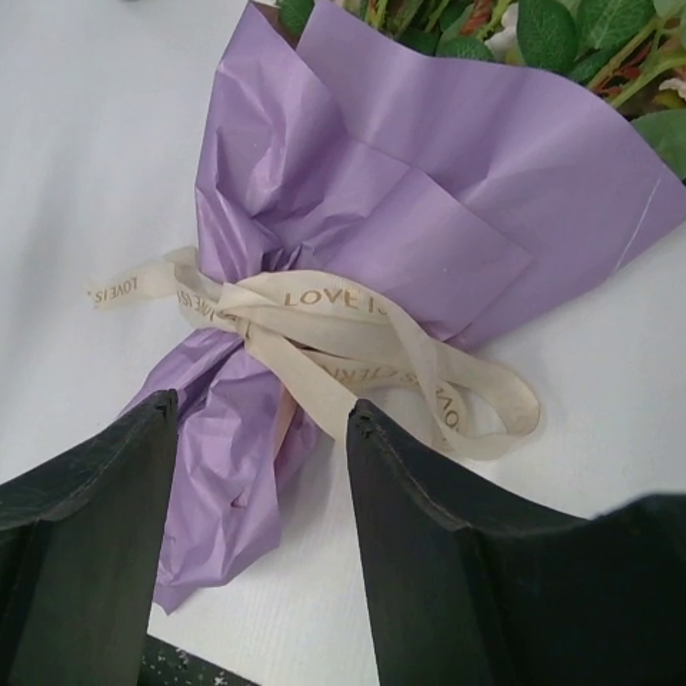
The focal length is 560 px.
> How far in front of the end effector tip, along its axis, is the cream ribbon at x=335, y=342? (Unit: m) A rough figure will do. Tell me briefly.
Around 0.08 meters to go.
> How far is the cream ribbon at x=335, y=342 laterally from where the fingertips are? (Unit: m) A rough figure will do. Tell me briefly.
0.03 meters to the right, more or less.
